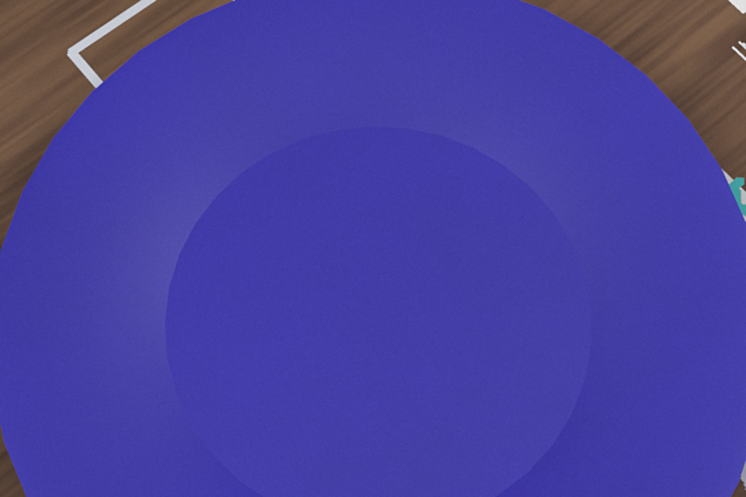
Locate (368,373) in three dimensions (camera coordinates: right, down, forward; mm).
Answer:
(-1, 30, 320)

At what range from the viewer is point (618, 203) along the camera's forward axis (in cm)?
33.0

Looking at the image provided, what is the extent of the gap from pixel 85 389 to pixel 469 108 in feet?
0.388

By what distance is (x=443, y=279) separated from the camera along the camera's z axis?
0.329 meters

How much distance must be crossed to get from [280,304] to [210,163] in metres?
0.041

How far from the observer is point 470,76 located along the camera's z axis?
0.343m

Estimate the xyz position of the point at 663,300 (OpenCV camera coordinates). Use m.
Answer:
(0.069, 0.012, 0.320)

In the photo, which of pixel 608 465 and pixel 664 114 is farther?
pixel 664 114

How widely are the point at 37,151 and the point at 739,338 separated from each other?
18.1cm

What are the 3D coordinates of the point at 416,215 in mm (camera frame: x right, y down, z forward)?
(11, -8, 336)

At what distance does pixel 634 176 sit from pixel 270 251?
9.2 centimetres

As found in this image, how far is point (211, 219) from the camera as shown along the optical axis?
335mm

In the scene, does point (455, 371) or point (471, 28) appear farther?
point (471, 28)

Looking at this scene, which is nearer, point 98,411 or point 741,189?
point 98,411

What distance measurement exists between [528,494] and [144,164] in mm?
123

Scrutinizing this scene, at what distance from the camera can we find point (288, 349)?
12.68 inches

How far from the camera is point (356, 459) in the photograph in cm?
31.2

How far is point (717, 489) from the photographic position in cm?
29.9

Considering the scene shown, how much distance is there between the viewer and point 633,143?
33.4 centimetres

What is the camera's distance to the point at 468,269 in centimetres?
33.0

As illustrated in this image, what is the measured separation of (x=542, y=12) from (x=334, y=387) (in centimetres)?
11.1
